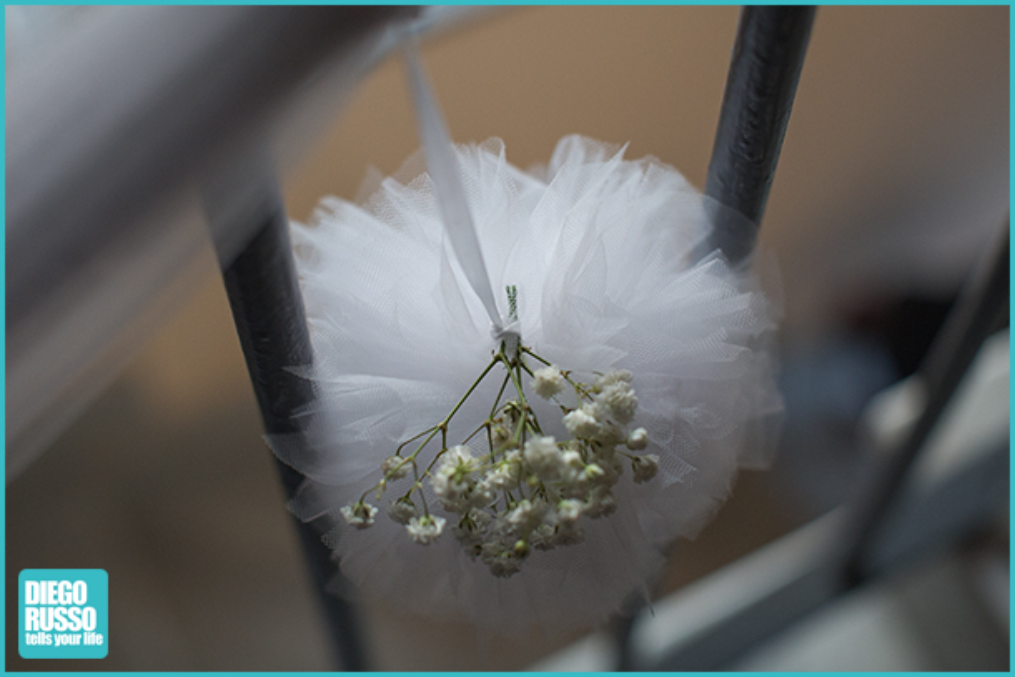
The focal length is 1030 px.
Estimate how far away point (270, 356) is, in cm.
27.5
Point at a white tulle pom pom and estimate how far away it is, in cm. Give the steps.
Pixel: (579, 326)
Endpoints: (355, 581), (694, 192)
Size in pixels = √((694 − 355)² + (581 − 192)²) = 516 px
Actual size ≈ 14.4 cm
Depth = focal length × actual size ÷ size in pixels = 1030 × 14.4 ÷ 516 = 28.7 cm
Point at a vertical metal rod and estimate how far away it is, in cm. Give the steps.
Pixel: (747, 152)
Endpoints: (623, 671), (782, 7)
Size in pixels = √((782 − 623)² + (671 − 7)²) = 683 px
Actual size ≈ 17.7 cm
Depth = focal length × actual size ÷ size in pixels = 1030 × 17.7 ÷ 683 = 26.7 cm
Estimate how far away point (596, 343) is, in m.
0.275
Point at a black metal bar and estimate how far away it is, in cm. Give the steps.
Pixel: (935, 391)
Endpoints: (846, 584), (1005, 225)
Size in pixels = √((1005 − 846)² + (584 − 225)²) = 393 px
Actual size ≈ 18.5 cm
Depth = focal length × actual size ÷ size in pixels = 1030 × 18.5 ÷ 393 = 48.5 cm
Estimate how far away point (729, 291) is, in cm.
29.0
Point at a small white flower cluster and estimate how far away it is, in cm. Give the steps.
Pixel: (524, 469)
Endpoints: (355, 526), (634, 413)
Size in pixels = √((634 − 355)² + (526 − 413)²) = 301 px
Actual size ≈ 7.6 cm
Depth = focal length × actual size ÷ size in pixels = 1030 × 7.6 ÷ 301 = 26.0 cm
